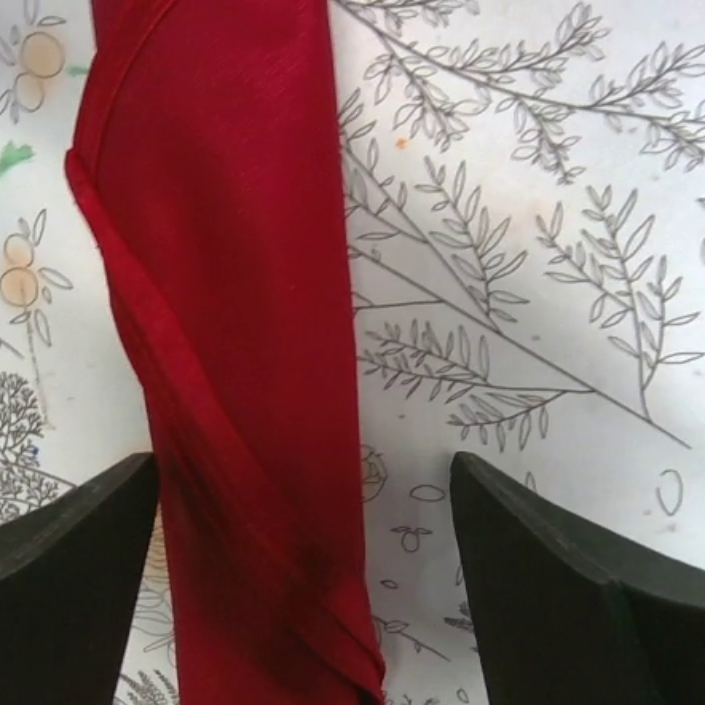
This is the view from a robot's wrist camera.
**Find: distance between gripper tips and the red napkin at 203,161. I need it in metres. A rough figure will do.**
0.07

